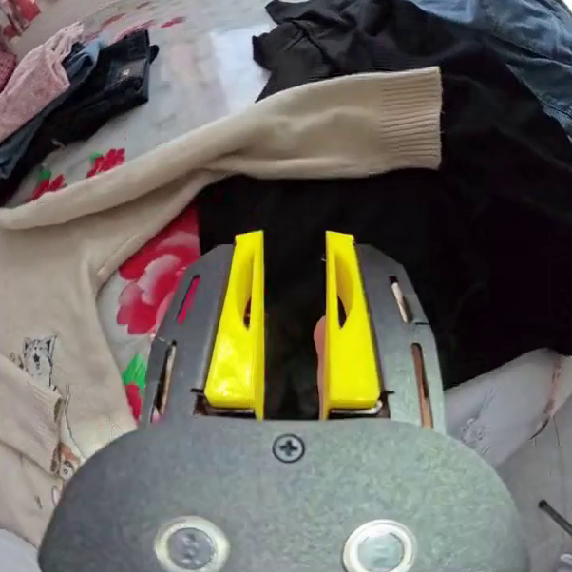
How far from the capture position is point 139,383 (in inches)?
9.61

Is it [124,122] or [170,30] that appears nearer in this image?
[124,122]

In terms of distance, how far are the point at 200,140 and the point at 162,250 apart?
0.131m

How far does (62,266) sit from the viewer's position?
27.3cm

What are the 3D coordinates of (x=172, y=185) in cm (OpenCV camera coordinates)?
(-13.4, -11.4, 28.0)

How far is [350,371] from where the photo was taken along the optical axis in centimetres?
6.8

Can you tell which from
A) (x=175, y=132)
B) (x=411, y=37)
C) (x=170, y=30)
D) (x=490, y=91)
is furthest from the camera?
(x=170, y=30)

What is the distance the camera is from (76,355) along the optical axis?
0.794 feet

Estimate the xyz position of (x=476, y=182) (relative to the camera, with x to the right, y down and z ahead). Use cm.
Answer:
(16.9, -8.4, 18.7)

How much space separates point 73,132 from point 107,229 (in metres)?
0.290

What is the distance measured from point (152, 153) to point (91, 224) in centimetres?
13.1

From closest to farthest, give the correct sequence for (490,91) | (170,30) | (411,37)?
(490,91)
(411,37)
(170,30)

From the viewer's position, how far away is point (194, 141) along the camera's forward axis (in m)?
0.246

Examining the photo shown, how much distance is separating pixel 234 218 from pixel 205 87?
11.95 inches

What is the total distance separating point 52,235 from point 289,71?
1.392 feet

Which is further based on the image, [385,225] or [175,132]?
[175,132]

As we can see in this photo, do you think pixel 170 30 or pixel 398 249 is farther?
pixel 170 30

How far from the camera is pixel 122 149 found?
1.131 ft

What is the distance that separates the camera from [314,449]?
49 mm

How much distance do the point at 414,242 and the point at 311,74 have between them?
0.281 m

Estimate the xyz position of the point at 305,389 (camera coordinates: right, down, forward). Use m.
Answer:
(0.016, 0.085, 0.213)

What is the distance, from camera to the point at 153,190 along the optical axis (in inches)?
11.17

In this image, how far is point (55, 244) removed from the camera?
28.6 cm
